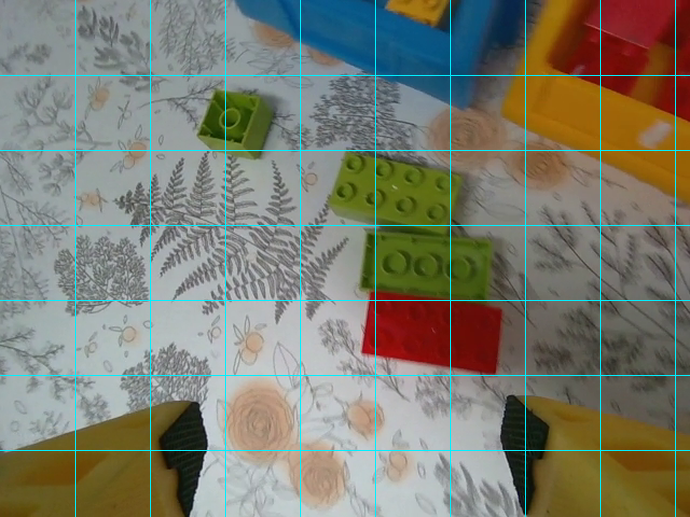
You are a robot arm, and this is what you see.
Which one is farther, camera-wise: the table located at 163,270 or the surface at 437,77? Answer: The table located at 163,270
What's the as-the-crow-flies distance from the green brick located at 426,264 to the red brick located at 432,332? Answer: Roughly 3.6 centimetres
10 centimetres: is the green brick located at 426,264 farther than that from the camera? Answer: Yes
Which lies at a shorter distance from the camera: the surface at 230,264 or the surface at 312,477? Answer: The surface at 312,477
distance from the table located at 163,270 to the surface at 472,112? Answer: Roughly 20.6 centimetres
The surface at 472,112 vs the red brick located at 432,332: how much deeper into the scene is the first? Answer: Roughly 4.1 centimetres
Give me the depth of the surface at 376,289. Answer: Roughly 21.5 centimetres
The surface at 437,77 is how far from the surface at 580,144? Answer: Roughly 7.4 centimetres
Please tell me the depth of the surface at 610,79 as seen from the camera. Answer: Roughly 20.3 centimetres
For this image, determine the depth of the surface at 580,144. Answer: Roughly 19.5 centimetres
